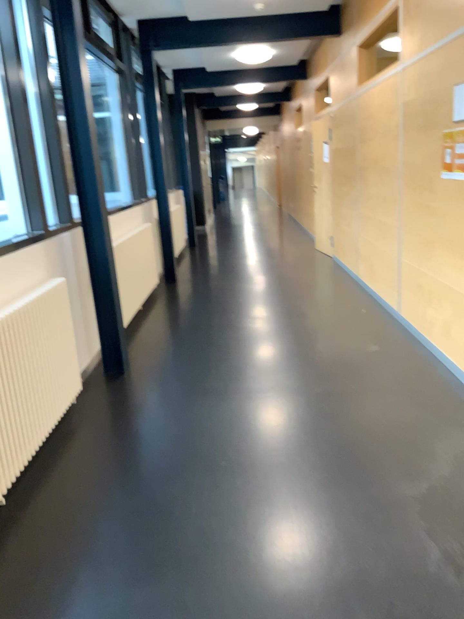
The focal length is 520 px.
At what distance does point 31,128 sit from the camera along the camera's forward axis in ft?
10.6

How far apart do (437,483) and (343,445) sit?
19.4 inches

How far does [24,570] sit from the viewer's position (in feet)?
6.37

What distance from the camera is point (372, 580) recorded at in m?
1.79

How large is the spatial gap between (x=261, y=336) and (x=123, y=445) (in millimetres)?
1815

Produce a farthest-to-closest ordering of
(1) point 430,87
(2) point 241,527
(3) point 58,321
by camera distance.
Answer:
(1) point 430,87
(3) point 58,321
(2) point 241,527

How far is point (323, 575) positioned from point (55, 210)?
2924 mm

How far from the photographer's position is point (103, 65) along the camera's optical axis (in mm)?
3479

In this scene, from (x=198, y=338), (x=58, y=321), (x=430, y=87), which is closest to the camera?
(x=58, y=321)

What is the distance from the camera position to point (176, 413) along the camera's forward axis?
3.15 m

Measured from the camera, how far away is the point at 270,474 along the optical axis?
8.08ft

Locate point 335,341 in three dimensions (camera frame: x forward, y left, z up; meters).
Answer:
(4.12, -0.84, -0.31)

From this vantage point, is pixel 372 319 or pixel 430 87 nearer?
pixel 430 87

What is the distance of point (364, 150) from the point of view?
4996 millimetres

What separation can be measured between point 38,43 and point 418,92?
271 centimetres

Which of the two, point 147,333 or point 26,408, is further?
point 147,333

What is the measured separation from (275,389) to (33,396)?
150cm

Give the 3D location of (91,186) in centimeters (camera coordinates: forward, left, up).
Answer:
(349, 94, 79)

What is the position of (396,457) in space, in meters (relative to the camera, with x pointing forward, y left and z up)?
(2.52, -0.81, -0.75)

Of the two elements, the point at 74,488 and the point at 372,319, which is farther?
the point at 372,319

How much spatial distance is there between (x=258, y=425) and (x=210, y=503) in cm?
71

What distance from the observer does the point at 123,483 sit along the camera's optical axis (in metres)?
2.47

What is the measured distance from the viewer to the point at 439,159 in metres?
3.37
